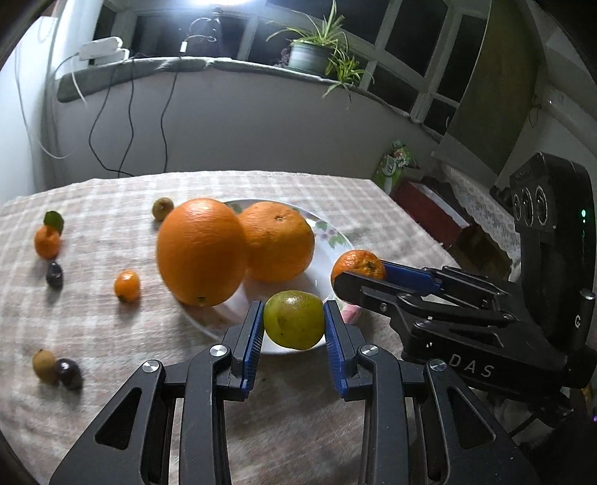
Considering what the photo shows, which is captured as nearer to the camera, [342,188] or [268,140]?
[342,188]

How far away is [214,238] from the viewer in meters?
0.127

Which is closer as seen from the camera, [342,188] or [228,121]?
[342,188]

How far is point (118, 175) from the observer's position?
462mm

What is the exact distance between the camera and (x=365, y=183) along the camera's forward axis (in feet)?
1.588

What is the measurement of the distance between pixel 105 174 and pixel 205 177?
1.279ft

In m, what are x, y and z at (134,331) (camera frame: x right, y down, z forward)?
(-0.126, 0.065, 0.140)

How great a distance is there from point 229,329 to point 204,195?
0.248 meters

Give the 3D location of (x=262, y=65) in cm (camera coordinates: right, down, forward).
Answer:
(-8.3, -48.3, 45.9)

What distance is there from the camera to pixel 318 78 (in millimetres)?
537

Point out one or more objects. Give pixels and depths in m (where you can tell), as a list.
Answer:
- kumquat [127, 286]: 0.149 m
- brownish-green fruit [163, 208]: 0.228 m
- tabletop [112, 328]: 0.134 m
- green fruit [294, 320]: 0.105 m
- dark round fruit [54, 275]
- leafy tangerine [47, 241]

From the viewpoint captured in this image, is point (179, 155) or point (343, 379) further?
point (179, 155)

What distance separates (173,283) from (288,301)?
0.236 ft

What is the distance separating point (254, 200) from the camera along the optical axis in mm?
258

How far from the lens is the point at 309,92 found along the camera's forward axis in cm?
56.0

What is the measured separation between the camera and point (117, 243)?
0.637 feet

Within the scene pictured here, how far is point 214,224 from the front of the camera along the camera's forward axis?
130 mm

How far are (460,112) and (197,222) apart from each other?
122.4 centimetres
